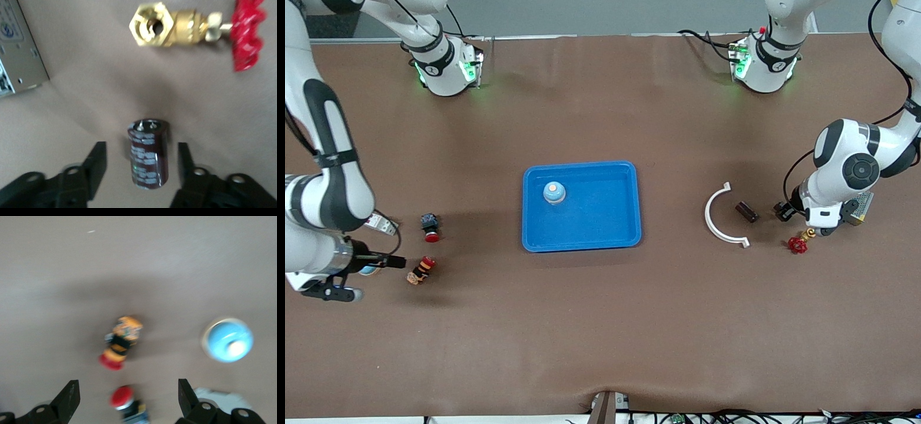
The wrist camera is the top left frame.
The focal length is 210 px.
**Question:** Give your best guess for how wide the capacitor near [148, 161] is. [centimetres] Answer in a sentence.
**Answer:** In reality, the capacitor near [148, 161] is 2.8 centimetres wide.

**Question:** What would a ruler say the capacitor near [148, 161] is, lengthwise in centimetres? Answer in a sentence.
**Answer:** In real life, the capacitor near [148, 161] is about 5.1 centimetres long.

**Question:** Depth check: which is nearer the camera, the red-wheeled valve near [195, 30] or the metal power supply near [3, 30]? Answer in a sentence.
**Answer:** In this photo, of the red-wheeled valve near [195, 30] and the metal power supply near [3, 30], the one closer to the camera is the red-wheeled valve.

